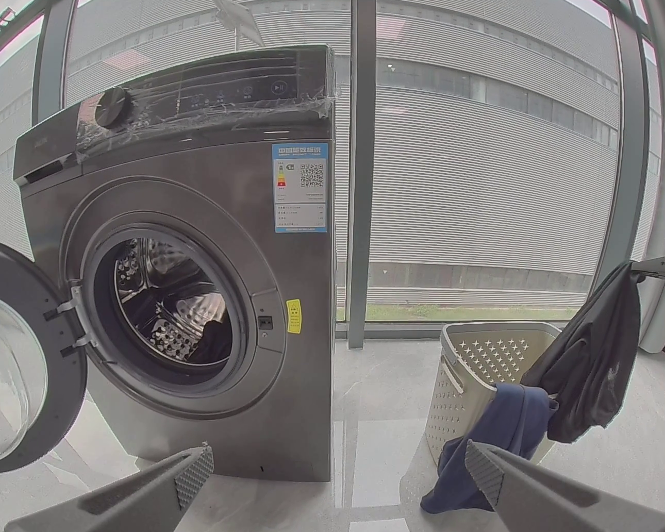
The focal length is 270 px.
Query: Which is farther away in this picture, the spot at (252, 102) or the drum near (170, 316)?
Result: In this photo, of the spot at (252, 102) and the drum near (170, 316), the more distant one is the drum near (170, 316).
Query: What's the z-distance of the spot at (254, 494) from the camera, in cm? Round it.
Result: The depth of the spot at (254, 494) is 49cm.
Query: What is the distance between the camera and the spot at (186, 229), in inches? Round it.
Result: Looking through the camera, the spot at (186, 229) is about 14in away.
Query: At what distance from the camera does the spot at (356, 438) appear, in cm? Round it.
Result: Measured from the camera, the spot at (356, 438) is 67cm away.
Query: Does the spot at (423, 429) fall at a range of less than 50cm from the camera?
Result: No
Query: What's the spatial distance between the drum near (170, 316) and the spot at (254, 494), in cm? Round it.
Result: The drum near (170, 316) and the spot at (254, 494) sit about 50cm from each other.
